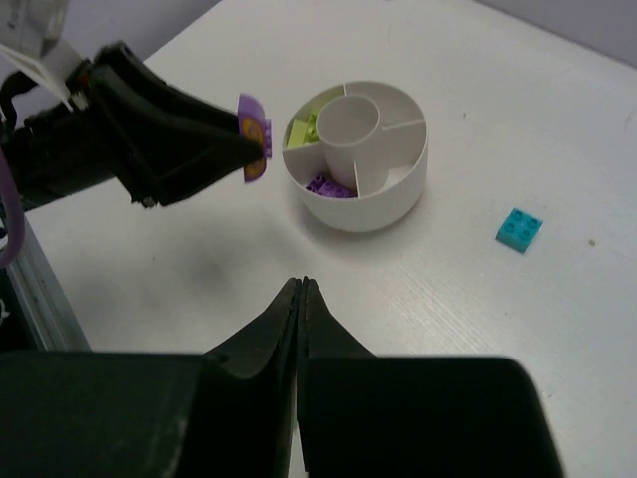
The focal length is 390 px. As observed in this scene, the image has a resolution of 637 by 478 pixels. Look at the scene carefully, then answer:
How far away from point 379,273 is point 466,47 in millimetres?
344

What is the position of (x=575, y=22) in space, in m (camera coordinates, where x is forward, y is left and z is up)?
(0.472, -0.314, 0.272)

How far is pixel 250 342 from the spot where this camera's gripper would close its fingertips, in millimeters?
64

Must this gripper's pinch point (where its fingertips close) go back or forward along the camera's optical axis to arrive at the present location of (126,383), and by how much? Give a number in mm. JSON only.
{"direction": "back", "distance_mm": 117}

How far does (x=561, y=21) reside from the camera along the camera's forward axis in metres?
0.48

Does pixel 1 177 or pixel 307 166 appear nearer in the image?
pixel 1 177

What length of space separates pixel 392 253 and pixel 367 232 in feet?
0.13

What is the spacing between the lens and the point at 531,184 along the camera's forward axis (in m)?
0.42

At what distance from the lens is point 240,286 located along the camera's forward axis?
0.46 meters

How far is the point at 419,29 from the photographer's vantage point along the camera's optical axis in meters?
0.56

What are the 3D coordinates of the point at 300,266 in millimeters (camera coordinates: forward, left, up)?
(450, 22, -25)

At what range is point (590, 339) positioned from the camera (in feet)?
1.15

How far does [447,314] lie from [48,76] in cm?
37.5

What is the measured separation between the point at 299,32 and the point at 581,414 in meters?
0.62

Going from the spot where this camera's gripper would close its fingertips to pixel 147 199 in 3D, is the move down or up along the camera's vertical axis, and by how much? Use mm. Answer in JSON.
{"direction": "up", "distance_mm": 51}

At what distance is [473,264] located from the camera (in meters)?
0.40

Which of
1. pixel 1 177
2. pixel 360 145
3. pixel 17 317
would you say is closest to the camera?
pixel 1 177

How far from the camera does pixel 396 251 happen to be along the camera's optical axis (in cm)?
43.0

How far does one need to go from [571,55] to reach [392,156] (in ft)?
0.92

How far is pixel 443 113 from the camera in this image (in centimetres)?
49.1

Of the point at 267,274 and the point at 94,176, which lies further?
the point at 267,274

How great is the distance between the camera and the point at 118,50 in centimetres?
27.7

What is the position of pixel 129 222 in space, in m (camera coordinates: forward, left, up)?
(0.539, 0.263, 0.031)

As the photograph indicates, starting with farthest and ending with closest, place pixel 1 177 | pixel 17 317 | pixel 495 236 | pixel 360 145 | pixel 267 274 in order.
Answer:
pixel 17 317, pixel 267 274, pixel 495 236, pixel 360 145, pixel 1 177

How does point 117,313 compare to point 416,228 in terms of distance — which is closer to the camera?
point 416,228

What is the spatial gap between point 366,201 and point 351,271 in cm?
9.9

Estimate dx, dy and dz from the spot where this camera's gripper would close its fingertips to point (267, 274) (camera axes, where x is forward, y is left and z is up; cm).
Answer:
(30.6, 5.4, -1.8)
